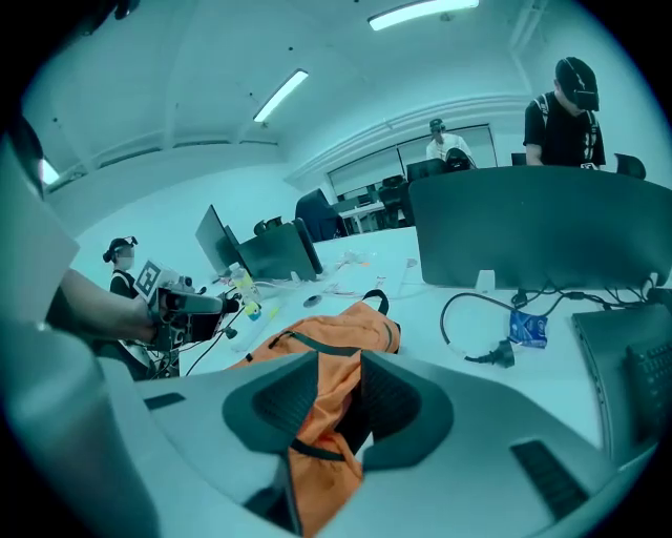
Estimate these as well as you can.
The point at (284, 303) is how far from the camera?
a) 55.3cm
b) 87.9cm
a) 55.3cm
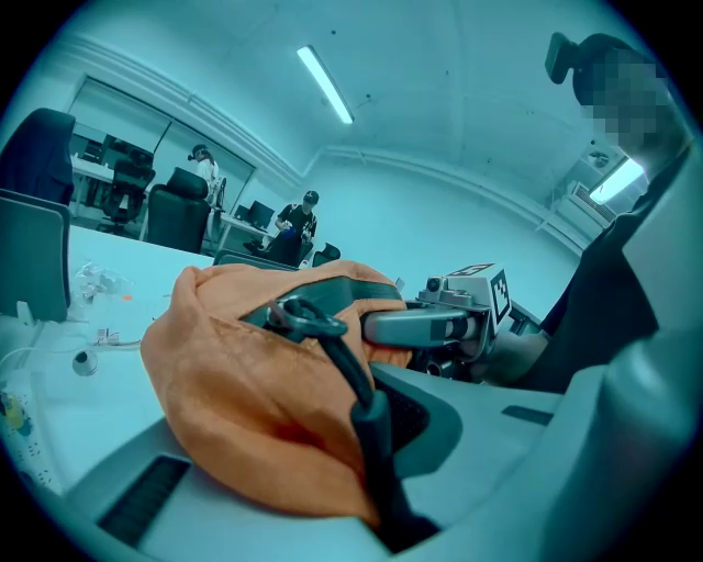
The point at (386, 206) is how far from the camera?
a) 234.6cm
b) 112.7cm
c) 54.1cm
a) 234.6cm
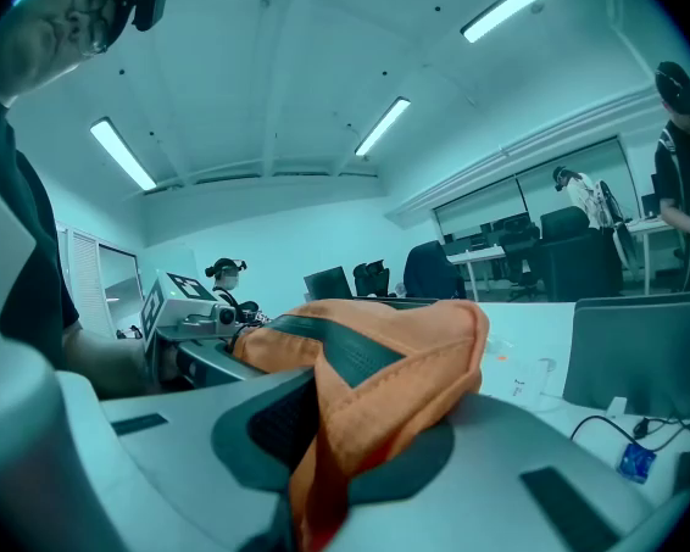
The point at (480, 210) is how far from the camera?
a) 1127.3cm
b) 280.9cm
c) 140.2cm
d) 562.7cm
b) 280.9cm
